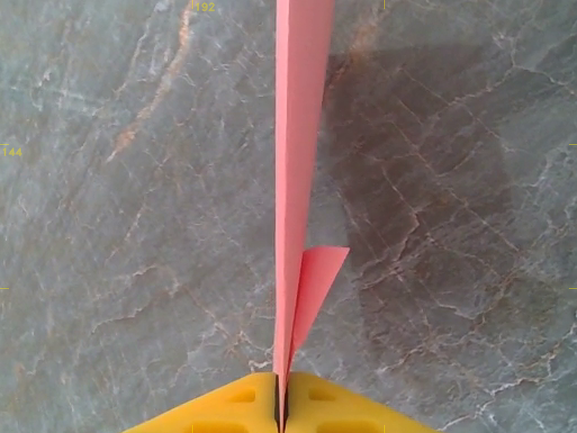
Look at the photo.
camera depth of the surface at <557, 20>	139 mm.
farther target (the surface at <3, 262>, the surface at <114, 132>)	The surface at <3, 262>.
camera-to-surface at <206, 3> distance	235 mm.
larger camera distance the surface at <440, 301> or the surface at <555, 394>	The surface at <440, 301>.
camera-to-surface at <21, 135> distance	369 mm.
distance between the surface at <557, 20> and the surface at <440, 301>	97 mm.
